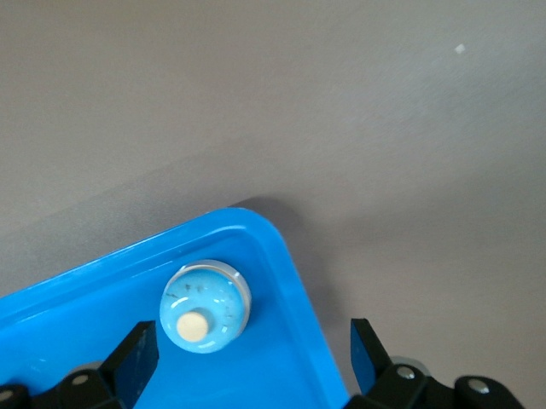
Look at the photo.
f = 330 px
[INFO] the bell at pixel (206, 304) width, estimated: 62 mm.
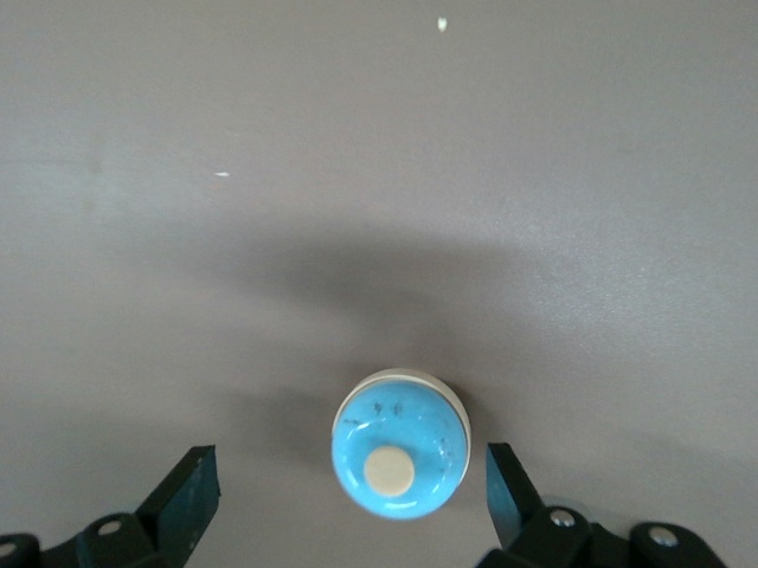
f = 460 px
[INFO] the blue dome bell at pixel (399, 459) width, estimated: 57 mm.
